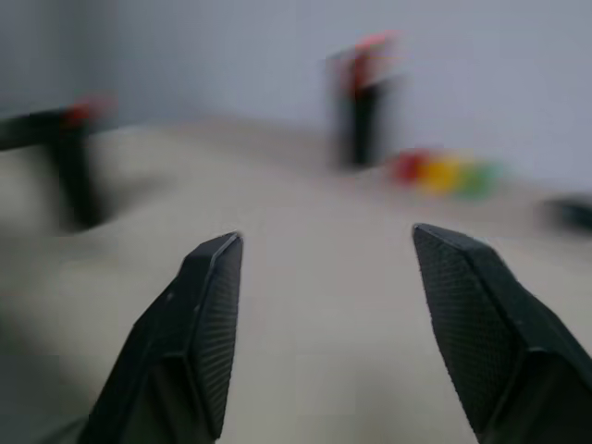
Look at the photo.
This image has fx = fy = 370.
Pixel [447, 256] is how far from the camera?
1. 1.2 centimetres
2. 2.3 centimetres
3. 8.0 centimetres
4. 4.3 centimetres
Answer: 3
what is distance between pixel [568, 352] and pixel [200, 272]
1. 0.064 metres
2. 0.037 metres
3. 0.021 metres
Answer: 1
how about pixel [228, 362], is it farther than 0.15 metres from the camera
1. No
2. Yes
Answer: 1
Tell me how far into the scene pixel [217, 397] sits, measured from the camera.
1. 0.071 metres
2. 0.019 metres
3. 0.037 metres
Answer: 1
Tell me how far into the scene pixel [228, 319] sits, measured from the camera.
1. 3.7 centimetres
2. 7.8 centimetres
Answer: 2
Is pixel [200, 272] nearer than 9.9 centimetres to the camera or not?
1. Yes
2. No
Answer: 1
